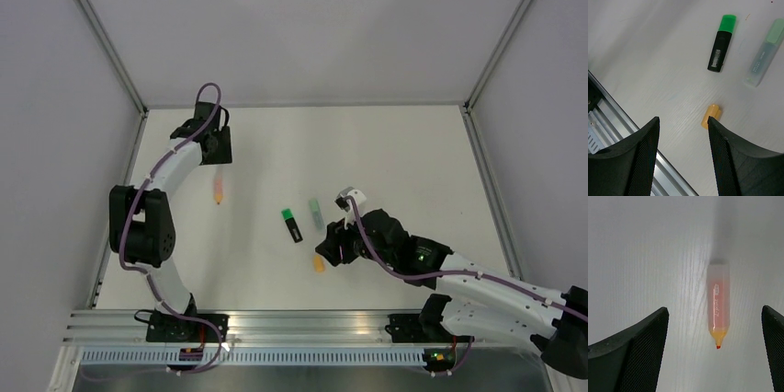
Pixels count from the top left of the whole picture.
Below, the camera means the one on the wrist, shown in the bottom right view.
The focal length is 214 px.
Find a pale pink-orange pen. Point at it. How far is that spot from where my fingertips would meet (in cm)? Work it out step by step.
Where the fingertips would meet: at (713, 309), depth ≈ 14.9 cm
Pale pink-orange pen: at (719, 307), depth ≈ 24.7 cm
Ahead = object depth - fingertip depth = 24.7 - 14.9 = 9.8 cm
Right of the fingertips ≈ 0.5 cm
Down from the fingertips ≈ 0.9 cm
Straight-line distance = √(ahead² + right² + down²) = √(9.8² + 0.5² + 0.9²) = 9.9 cm
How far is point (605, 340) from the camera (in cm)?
8.8
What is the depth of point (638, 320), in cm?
27.2
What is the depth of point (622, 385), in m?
0.078
